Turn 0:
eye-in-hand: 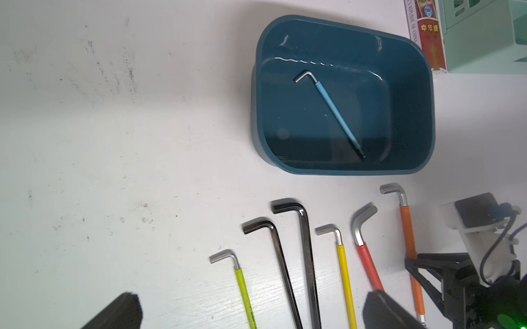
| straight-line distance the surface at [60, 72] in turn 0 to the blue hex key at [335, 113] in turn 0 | 33.4 centimetres |
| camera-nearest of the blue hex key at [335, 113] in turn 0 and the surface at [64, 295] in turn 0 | the surface at [64, 295] in turn 0 |
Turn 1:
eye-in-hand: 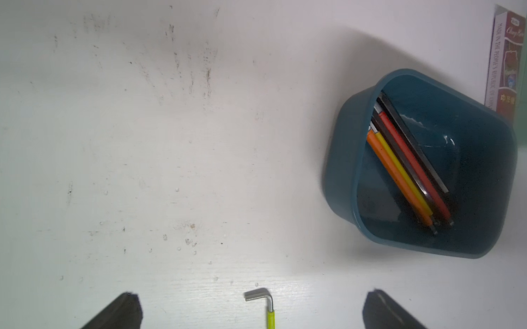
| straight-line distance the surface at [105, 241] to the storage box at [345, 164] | 23.9 centimetres |
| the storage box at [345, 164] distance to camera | 24.6 centimetres |
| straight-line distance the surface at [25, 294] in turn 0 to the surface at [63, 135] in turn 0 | 15.3 centimetres |
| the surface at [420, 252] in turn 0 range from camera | 38.5 centimetres |
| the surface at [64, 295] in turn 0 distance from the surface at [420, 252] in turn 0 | 48.0 centimetres |
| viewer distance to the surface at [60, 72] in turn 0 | 24.5 centimetres |
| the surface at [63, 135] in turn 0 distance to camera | 24.2 centimetres |
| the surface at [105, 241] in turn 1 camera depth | 20.9 centimetres |
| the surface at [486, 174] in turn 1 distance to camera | 32.5 centimetres |
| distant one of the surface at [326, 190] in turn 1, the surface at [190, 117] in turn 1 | the surface at [326, 190] in turn 1 |
